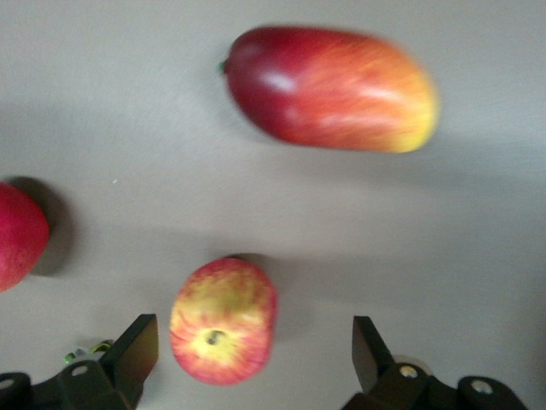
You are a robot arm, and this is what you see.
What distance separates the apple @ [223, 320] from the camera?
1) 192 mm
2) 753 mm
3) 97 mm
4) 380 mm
1) 192 mm
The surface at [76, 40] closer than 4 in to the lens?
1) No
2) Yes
1) No
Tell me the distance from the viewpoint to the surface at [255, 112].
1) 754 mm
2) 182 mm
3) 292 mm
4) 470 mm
2) 182 mm
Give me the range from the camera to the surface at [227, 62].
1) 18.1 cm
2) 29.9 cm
1) 18.1 cm
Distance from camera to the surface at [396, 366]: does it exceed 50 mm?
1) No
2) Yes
2) Yes
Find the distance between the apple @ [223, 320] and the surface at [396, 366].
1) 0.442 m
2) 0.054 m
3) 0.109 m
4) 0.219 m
3) 0.109 m
